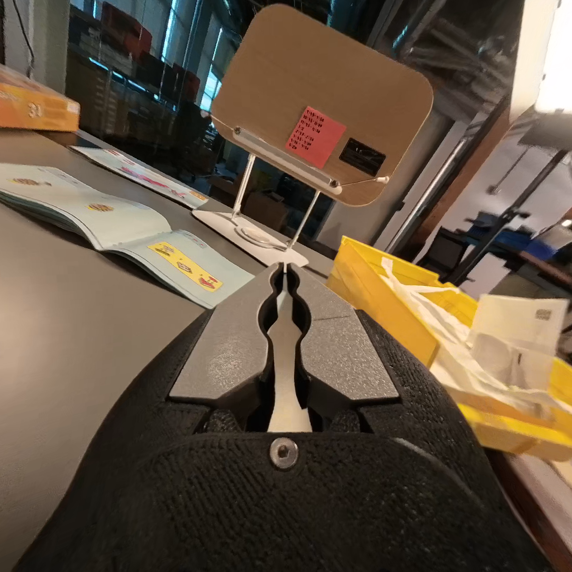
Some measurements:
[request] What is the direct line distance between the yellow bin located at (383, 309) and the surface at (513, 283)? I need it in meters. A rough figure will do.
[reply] ~4.83 meters
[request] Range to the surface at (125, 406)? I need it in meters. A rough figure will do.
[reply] ~0.06 meters
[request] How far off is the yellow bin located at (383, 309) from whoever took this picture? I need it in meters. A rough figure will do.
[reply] ~0.25 meters
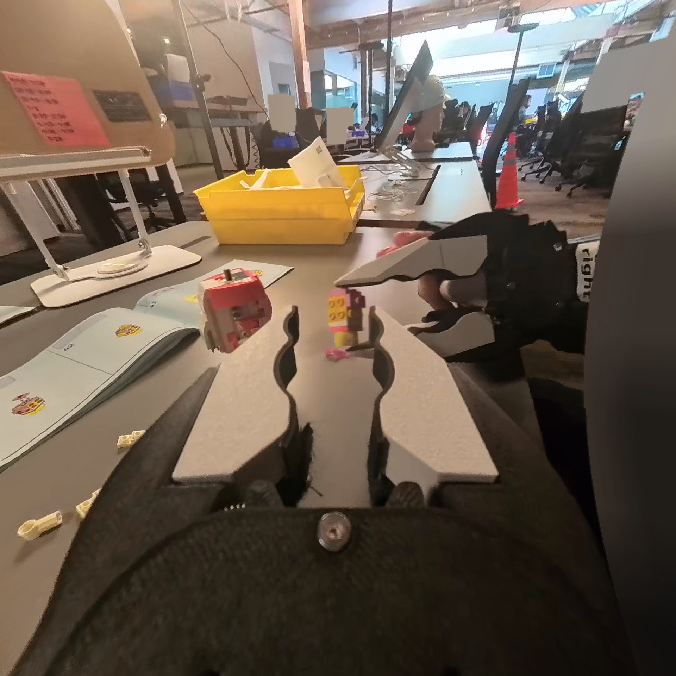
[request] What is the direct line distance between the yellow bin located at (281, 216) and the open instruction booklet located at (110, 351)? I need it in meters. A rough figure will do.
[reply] ~0.36 meters
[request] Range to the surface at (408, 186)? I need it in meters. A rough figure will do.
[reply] ~0.97 meters
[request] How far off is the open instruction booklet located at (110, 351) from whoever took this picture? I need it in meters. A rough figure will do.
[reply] ~0.27 meters
